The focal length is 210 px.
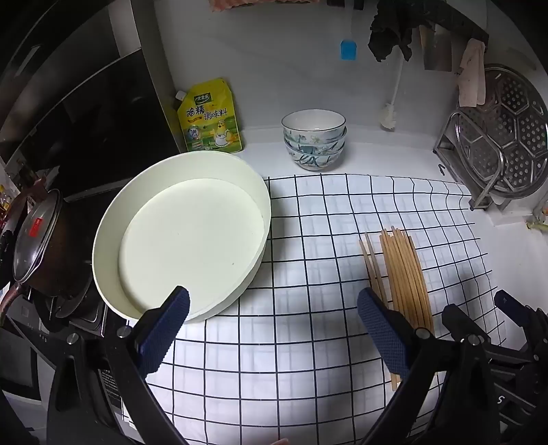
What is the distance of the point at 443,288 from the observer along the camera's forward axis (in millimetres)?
252

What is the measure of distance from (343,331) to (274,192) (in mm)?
251

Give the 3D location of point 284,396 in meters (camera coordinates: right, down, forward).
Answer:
(0.013, 0.206, 0.198)

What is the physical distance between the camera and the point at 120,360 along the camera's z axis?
0.152 feet

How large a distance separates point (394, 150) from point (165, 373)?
0.654 metres

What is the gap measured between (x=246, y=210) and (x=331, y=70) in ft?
1.093

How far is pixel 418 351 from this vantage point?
0.055 metres

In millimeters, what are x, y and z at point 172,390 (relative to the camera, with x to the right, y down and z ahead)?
(-138, 219, 198)

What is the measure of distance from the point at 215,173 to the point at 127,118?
0.229 m

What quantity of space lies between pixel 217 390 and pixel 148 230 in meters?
0.275

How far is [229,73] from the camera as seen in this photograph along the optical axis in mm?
328

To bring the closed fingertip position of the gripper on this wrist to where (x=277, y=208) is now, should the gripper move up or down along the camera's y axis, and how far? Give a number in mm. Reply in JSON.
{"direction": "up", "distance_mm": 70}

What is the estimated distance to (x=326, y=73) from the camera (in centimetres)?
33.1

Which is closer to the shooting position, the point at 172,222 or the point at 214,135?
the point at 172,222

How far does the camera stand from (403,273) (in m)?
0.273

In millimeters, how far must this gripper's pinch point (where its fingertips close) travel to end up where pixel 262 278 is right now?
163

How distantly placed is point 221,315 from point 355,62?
51.4 centimetres

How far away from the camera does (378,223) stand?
1.073ft

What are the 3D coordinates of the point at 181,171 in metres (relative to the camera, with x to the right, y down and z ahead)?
(-0.173, -0.108, 0.356)

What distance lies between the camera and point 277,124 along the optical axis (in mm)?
434

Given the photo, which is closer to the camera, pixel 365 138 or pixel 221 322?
pixel 221 322

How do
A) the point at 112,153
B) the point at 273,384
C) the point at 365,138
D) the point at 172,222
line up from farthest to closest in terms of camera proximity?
the point at 365,138, the point at 112,153, the point at 172,222, the point at 273,384

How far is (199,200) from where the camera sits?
1.134 feet

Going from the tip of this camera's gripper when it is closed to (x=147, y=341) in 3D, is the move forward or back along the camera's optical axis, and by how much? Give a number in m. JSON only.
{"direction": "back", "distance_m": 0.069}

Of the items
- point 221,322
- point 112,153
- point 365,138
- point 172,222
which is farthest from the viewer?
point 365,138

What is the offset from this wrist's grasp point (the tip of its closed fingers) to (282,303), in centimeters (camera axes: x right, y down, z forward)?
(1.2, 6.4, 13.8)

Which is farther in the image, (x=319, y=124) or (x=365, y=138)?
(x=365, y=138)
